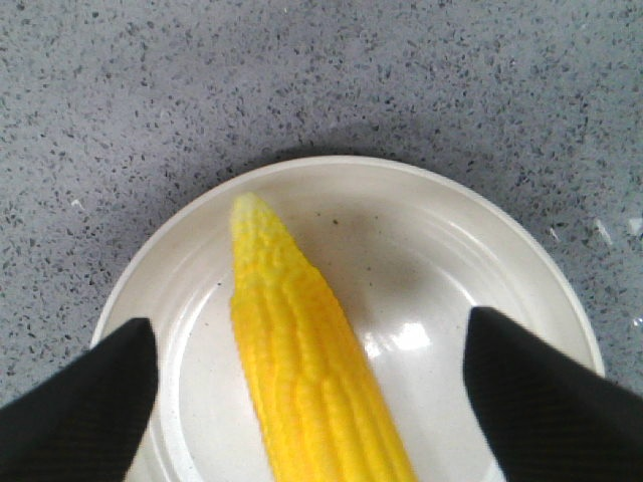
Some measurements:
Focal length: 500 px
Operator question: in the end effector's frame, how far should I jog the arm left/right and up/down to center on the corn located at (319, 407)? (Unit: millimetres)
4 millimetres right, 33 millimetres down.
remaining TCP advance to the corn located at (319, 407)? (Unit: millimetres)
16 millimetres.
